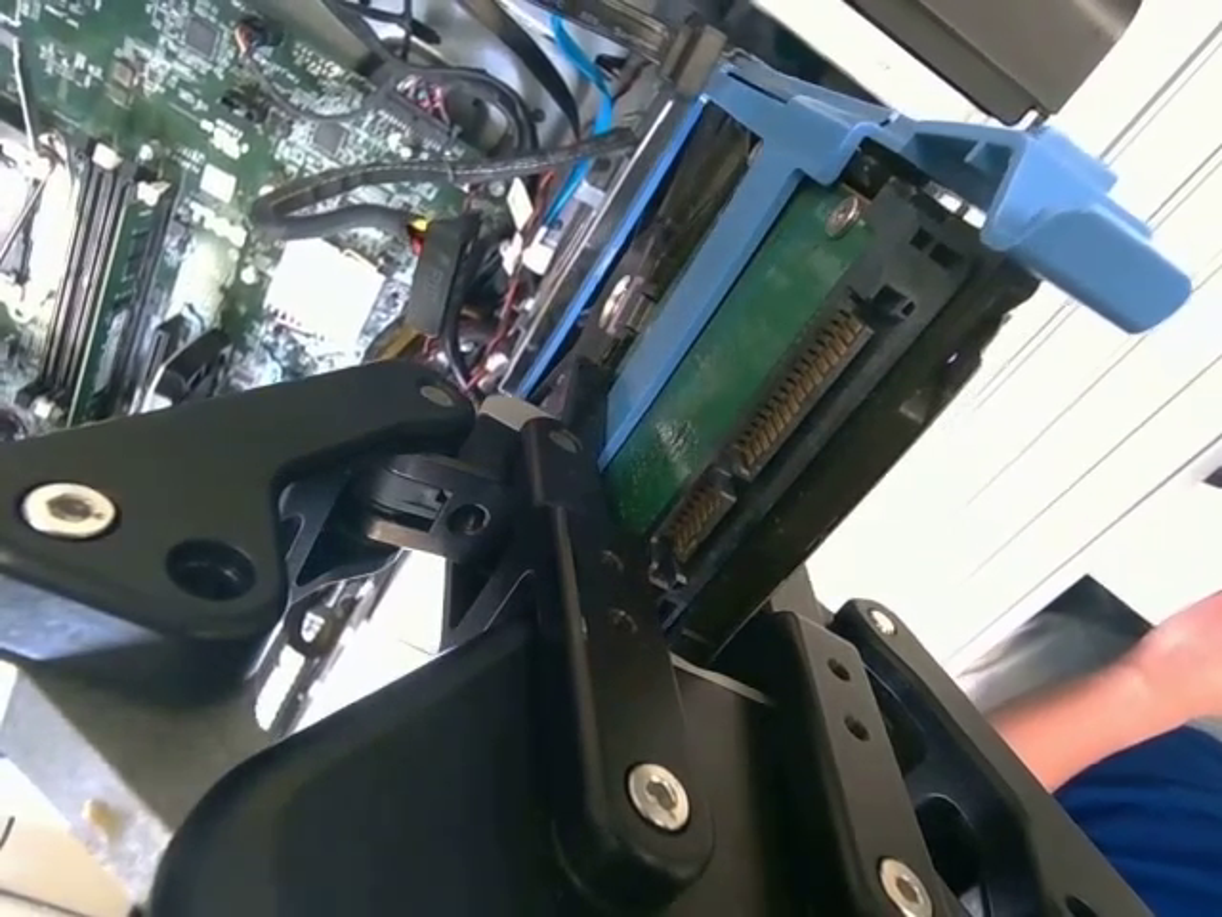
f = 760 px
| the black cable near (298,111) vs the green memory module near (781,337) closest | the green memory module |
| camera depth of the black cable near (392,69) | 31.1 centimetres |
